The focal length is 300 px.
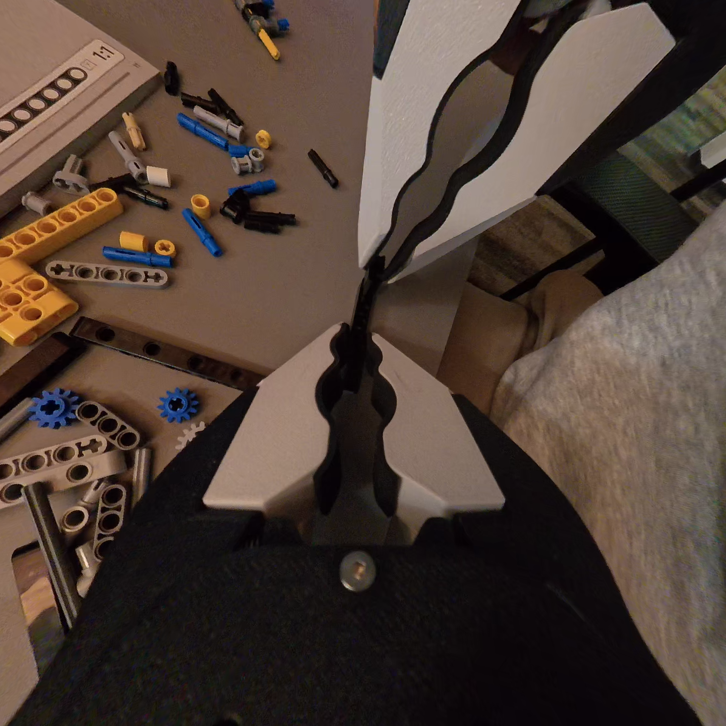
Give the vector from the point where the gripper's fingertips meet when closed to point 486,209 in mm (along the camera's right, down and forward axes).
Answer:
(43, -39, -46)

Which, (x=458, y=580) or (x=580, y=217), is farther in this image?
(x=580, y=217)

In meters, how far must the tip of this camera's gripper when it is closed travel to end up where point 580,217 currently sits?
0.250

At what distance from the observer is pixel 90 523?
0.102 meters

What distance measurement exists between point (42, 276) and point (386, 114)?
133 mm

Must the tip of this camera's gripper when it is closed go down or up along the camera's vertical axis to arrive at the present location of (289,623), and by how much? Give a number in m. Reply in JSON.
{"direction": "down", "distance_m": 0.052}

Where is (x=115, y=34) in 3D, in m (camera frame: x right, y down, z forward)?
(-0.124, -0.165, 0.153)

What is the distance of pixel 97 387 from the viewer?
115 mm

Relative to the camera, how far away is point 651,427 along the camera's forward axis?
0.129 metres

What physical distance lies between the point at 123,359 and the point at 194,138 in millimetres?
117

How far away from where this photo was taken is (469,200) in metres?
0.105

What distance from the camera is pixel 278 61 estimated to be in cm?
18.4

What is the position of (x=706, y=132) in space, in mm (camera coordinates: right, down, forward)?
(2511, -1680, 2224)

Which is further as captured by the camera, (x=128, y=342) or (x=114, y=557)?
(x=128, y=342)

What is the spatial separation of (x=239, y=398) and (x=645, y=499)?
15.7 centimetres

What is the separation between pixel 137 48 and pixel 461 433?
0.239 m

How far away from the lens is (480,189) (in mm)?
102

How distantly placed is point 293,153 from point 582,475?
21.6 centimetres

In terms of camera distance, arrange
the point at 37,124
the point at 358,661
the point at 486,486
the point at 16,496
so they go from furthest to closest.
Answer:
1. the point at 37,124
2. the point at 16,496
3. the point at 486,486
4. the point at 358,661

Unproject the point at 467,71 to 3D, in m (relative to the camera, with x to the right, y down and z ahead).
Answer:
(0.030, -0.082, 0.086)

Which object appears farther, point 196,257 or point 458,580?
point 196,257

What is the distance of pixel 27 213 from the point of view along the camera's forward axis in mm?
120

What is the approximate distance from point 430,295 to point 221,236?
4.52 inches

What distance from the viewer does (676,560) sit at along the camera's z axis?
110 mm

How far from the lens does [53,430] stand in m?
0.108

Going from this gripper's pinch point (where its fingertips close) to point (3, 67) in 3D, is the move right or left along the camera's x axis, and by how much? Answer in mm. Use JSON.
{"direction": "left", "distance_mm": 150}

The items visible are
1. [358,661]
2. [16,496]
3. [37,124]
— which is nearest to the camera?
[358,661]
